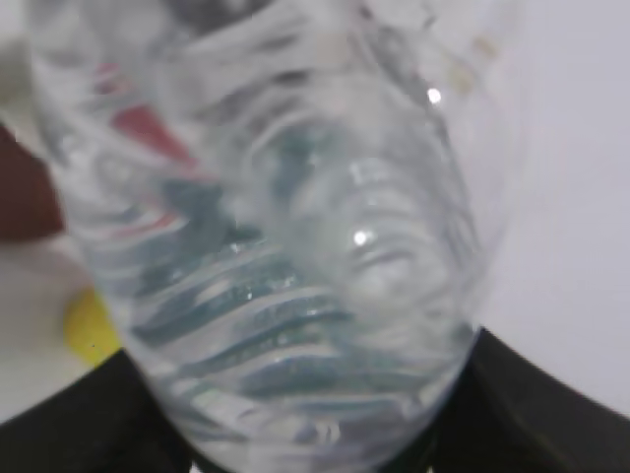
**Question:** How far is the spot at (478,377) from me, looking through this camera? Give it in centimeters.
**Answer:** Depth: 7.7 cm.

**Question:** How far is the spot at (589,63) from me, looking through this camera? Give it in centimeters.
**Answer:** Depth: 37.3 cm.

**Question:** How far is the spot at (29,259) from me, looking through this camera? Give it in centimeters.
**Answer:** Depth: 29.6 cm.

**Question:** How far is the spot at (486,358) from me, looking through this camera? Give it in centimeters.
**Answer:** Depth: 8.3 cm.

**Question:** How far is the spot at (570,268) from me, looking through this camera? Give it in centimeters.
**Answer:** Depth: 38.2 cm.

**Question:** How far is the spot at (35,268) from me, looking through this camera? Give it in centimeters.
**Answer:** Depth: 29.7 cm.

